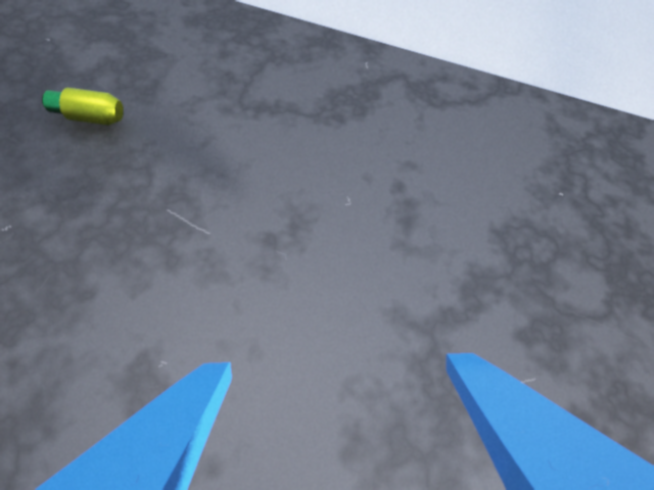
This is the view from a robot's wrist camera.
**What distance separates the point at (456,335) from the camera?
Options: 12cm | 8cm | 23cm | 17cm**
23cm

**Tell me which of the point at (10,81) and the point at (82,421) is more distant from the lens.
Options: the point at (82,421) | the point at (10,81)**
the point at (10,81)

**Is the distance from the camera to the plug at (84,105) smaller than the distance from the camera to the point at (651,82)?
Options: No | Yes**
Yes

**If I'm looking through this camera, how far away is the point at (556,301)?
Options: 44cm | 79cm | 25cm**
25cm

